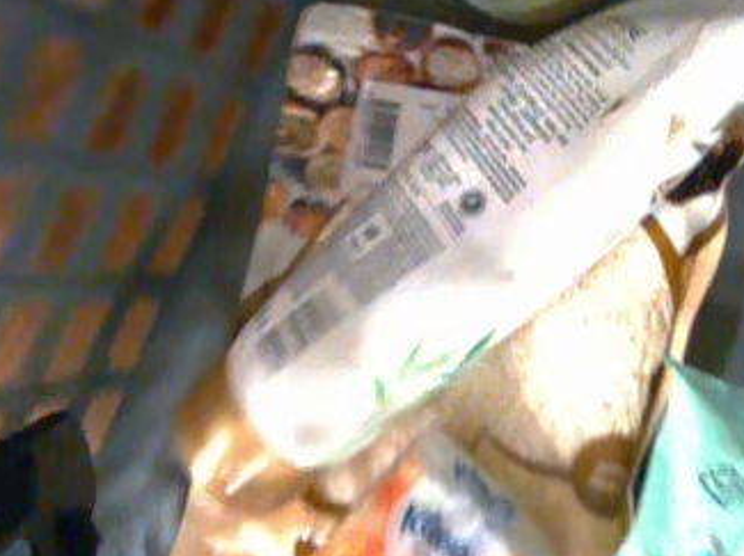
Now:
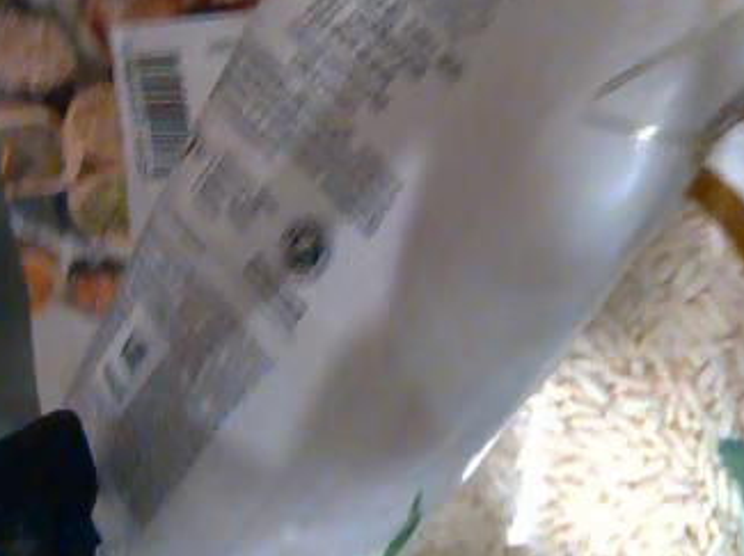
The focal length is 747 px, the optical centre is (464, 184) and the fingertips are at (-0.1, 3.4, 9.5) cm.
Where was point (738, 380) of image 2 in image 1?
[649, 328]
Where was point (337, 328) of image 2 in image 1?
[479, 239]
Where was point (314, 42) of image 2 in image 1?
[499, 115]
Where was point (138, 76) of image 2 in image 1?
[372, 109]
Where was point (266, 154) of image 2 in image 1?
[464, 159]
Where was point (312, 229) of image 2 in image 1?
[476, 195]
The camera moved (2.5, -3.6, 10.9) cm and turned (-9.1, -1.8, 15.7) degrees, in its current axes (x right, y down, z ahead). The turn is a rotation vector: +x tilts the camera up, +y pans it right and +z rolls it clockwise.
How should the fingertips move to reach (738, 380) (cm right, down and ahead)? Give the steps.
In image 1: (649, 328)
Lens distortion: small
Without the rotation = (649, 328) rotated by (9.1, 1.8, -15.7) degrees = (687, 152)
Parallax in y = 152 - 380 = -228 px
Pixels from centre = 152 - 184 = -32 px
Depth = (focal length · move down - pixels from centre · move ahead) / parallax = (747 · (-3.6) - (-32) · 10.9) / (-228) = (-2689.2 - (-348.8)) / (-228) = -2340.4 / (-228) = 10.3 cm
Right of the camera = (x - centre x) · depth / focal length = (738 - 464) · 10.3 / 747 = 3.8 cm
Down from the camera = (y - centre y) · depth / focal length = (380 - 184) · 10.3 / 747 = 2.7 cm
From the fingertips = (right, down, depth) - fingertips = (3.8, 2.7, 10.3) - (-0.1, 3.4, 9.5) = (3.9, -0.7, 0.8) cm
If I closed now, would that point be between the fingertips? maybe
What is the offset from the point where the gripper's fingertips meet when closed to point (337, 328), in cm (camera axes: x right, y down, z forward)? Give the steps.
In image 1: (479, 239)
Lens distortion: small
Without the rotation = (479, 239) rotated by (9.1, 1.8, -15.7) degrees = (500, 112)
Parallax in y = 112 - 328 = -216 px
Pixels from centre = 112 - 184 = -72 px
Depth = (focal length · move down - pixels from centre · move ahead) / parallax = (747 · (-3.6) - (-72) · 10.9) / (-216) = (-2689.2 - (-784.8)) / (-216) = -1904.4 / (-216) = 8.8 cm
Right of the camera = (x - centre x) · depth / focal length = (337 - 464) · 8.8 / 747 = -1.5 cm
Down from the camera = (y - centre y) · depth / focal length = (328 - 184) · 8.8 / 747 = 1.7 cm
From the fingertips = (right, down, depth) - fingertips = (-1.5, 1.7, 8.8) - (-0.1, 3.4, 9.5) = (-1.4, -1.7, -0.7) cm
If I closed now, would that point be between the fingertips? no
